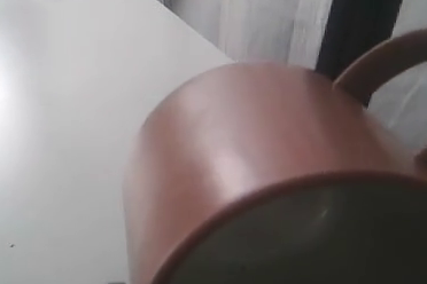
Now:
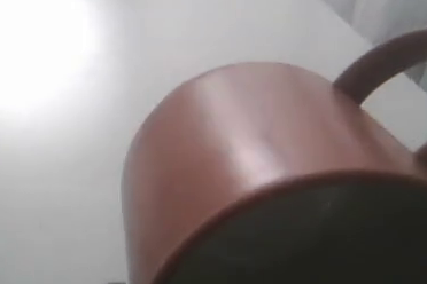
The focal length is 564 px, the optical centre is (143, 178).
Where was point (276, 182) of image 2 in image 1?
moved
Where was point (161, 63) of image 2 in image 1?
[15, 86]
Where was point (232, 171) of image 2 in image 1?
moved
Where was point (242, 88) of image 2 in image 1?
moved
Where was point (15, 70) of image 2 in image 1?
out of view
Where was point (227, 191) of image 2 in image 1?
moved
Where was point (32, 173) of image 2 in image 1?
out of view
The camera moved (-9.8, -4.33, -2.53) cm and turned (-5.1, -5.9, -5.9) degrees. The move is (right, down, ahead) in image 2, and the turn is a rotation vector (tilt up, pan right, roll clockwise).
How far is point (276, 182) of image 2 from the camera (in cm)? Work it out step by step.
Match in image 1: it moved, so can't triangulate
Estimated depth ≈ 9.7 cm
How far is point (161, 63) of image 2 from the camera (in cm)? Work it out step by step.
Match in image 1: (15, 86)
Lens distortion: small
Without the rotation = (15, 86) rotated by (5.1, 5.9, 5.9) degrees = (86, 26)
Disparity in x = 86 - 161 = -75 px
Pixels from centre = 86 - 143 = -57 px
Depth = (focal length × move right - pixels from centre × move ahead) / disparity = (564 × (-9.8) - (-57) × (-2.53)) / (-75) = (-5527.2 - 144.21) / (-75) = -5671.41 / (-75) = 75.6 cm
